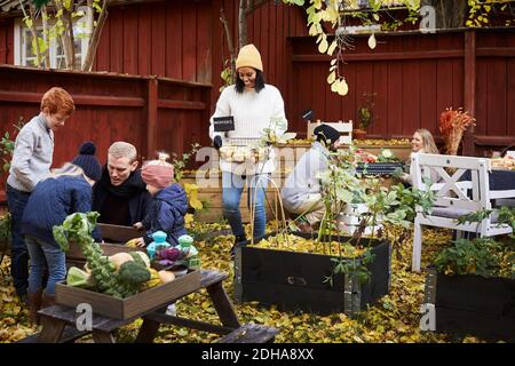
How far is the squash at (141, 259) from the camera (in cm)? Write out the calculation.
Edge pixels: (129, 252), (150, 265)
Physical size ≈ 11.4 cm
Apparent size = √((150 - 129)² + (265 - 252)²) = 25 px
Focal length ≈ 680 px
Distance = focal length × physical size / apparent size = 680 × 11.4 / 25 = 310.1 cm
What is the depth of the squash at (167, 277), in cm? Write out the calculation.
Edge pixels: (159, 276), (175, 276)
Physical size ≈ 7.2 cm
Apparent size = 175 - 159 = 16 px
Distance = focal length × physical size / apparent size = 680 × 7.2 / 16 = 306.0 cm
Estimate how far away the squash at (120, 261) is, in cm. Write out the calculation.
Edge pixels: (112, 264), (129, 253)
Physical size ≈ 9.0 cm
Apparent size = √((129 - 112)² + (264 - 253)²) = 20 px
Distance = focal length × physical size / apparent size = 680 × 9.0 / 20 = 306.0 cm
